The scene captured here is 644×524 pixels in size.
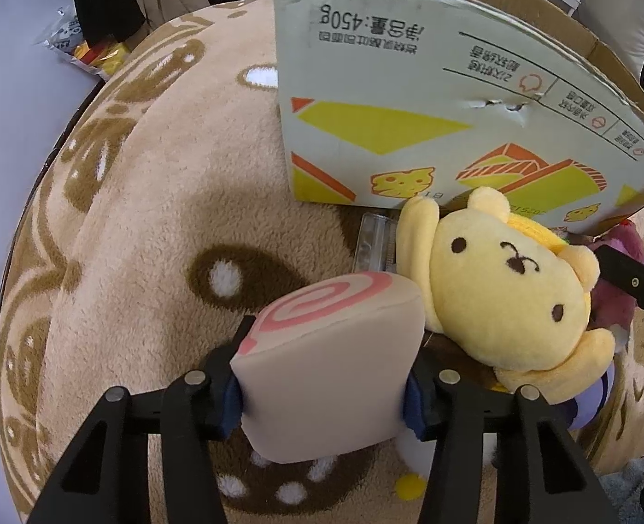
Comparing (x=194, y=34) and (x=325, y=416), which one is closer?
(x=325, y=416)

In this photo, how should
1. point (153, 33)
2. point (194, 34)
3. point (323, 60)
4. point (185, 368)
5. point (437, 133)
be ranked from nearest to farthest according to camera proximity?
point (323, 60), point (437, 133), point (185, 368), point (194, 34), point (153, 33)

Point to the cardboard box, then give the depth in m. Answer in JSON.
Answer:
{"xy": [418, 133], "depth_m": 0.090}

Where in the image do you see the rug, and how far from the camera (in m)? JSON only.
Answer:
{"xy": [142, 226], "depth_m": 0.144}

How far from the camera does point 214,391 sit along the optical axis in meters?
0.074

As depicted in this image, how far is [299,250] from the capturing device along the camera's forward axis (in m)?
0.140

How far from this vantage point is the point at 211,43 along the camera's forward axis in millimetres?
201

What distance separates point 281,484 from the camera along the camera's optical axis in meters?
0.117

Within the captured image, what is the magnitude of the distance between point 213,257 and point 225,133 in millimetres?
81

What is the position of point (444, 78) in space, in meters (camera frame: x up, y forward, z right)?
(0.052, 0.064, 0.035)

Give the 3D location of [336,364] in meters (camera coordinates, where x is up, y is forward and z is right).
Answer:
(-0.029, 0.077, 0.004)

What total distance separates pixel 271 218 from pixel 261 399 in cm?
9.1

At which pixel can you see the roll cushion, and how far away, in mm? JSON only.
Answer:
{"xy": [326, 364], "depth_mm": 77}

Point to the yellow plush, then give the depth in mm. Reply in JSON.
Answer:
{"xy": [510, 290], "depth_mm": 82}

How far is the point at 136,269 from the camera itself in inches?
5.37

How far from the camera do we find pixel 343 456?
12.4cm

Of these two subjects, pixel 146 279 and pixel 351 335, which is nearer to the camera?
pixel 351 335

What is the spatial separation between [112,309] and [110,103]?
0.208 m

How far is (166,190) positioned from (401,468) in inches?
8.26

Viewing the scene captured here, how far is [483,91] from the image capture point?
2.54 inches

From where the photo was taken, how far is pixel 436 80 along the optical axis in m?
0.065
